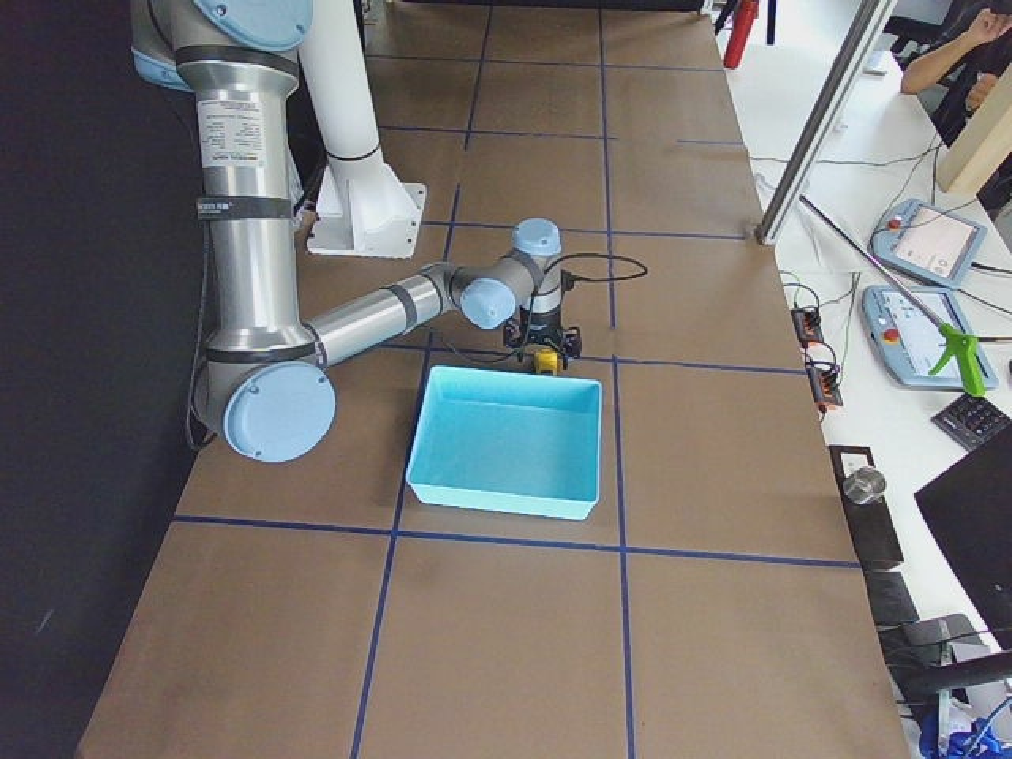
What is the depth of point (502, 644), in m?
0.920
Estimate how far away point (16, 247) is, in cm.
75.1
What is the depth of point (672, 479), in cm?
108.3
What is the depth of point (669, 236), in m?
1.460
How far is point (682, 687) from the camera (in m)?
0.888
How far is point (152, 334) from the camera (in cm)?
108.8
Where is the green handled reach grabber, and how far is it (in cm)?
(965, 345), 123.1 cm
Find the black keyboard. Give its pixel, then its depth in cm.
(971, 419), 126.3 cm
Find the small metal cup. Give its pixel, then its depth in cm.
(865, 484), 109.1 cm
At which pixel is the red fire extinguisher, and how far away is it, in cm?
(743, 22), 200.4 cm
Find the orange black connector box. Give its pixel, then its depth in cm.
(807, 321), 138.2 cm
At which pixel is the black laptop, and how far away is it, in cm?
(968, 506), 89.6 cm
